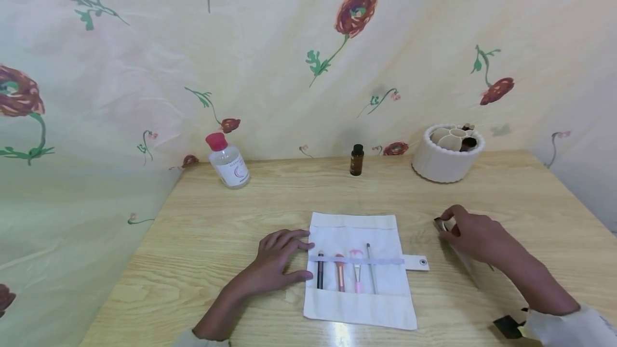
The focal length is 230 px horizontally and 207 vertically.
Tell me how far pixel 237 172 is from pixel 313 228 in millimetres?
253

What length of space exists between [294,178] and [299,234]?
20.3 centimetres

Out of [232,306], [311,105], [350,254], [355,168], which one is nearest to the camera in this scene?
[232,306]

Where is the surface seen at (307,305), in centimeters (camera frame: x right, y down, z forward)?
(1.2, 26.0, 40.5)

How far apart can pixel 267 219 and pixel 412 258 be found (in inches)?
12.86

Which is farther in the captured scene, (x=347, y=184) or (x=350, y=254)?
(x=347, y=184)

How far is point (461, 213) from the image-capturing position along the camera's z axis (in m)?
0.42

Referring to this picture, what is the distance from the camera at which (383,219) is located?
20.14 inches

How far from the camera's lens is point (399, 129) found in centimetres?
59.4

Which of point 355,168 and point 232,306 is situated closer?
point 232,306

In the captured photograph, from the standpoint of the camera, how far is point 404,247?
0.47 metres

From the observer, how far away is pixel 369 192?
58.1 centimetres

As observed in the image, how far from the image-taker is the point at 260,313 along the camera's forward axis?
417mm

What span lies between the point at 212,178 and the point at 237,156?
0.17m

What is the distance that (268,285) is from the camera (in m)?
0.41

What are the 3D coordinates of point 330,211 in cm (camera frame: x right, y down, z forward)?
(7.3, 10.1, 55.3)

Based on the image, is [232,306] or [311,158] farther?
[311,158]

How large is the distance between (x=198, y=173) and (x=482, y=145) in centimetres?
75.4

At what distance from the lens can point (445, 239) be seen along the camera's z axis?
439mm

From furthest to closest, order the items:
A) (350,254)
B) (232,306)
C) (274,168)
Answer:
1. (274,168)
2. (350,254)
3. (232,306)

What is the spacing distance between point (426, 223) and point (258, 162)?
0.49 metres

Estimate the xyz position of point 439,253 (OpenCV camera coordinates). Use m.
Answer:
(0.276, 0.177, 0.455)

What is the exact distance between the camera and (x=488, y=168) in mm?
575
